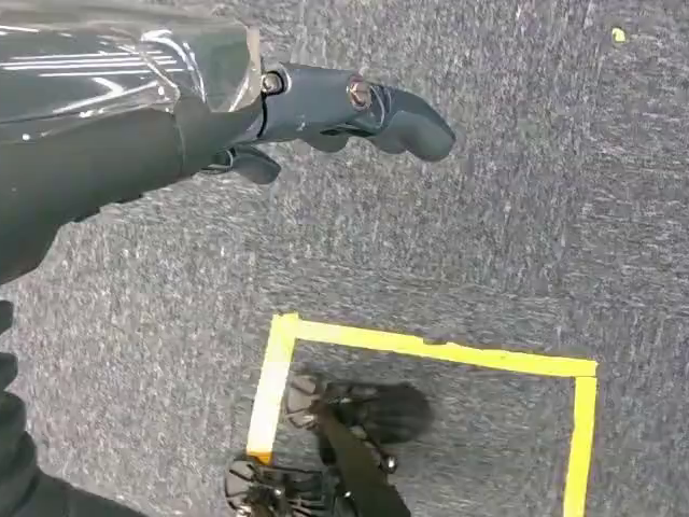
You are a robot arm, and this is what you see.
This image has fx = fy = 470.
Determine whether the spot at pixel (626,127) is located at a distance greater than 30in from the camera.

nope

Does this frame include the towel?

nope

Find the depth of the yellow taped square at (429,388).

15.6in

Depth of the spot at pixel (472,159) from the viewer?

14.7in

